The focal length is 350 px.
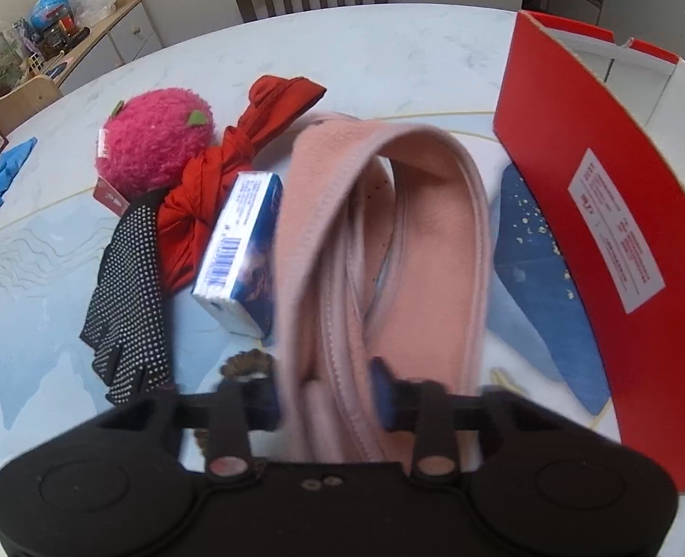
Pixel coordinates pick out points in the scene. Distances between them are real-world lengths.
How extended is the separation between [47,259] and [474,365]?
34.2cm

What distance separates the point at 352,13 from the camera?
0.372 m

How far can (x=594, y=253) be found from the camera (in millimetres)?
150

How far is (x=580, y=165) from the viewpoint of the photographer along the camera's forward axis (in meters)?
0.144

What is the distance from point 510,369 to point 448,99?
22.4 centimetres

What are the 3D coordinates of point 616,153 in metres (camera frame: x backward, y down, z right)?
(-0.114, -0.056, 0.123)

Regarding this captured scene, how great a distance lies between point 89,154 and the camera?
0.295m

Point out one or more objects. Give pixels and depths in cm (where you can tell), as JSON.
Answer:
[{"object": "pink plush ball", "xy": [152, 144], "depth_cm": 18.1}, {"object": "red box", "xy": [602, 196], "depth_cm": 13.3}, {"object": "brown hair tie", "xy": [247, 364]}, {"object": "black dotted glove", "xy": [129, 291], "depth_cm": 17.3}, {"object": "blue-and-white carton", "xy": [242, 248], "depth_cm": 15.0}, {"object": "pink fleece band", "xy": [389, 224]}]

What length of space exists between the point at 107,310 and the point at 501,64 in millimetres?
411

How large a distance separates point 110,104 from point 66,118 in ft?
0.362

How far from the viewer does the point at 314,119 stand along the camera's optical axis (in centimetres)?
26.1

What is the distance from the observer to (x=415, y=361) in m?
0.162

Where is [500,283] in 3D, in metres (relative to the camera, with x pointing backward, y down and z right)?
(-0.184, 0.003, 0.089)

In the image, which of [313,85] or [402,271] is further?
[313,85]

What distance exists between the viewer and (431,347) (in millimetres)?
163

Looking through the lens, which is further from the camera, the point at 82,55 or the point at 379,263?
the point at 82,55

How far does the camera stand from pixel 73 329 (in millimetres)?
197

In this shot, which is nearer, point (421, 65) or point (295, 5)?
point (421, 65)
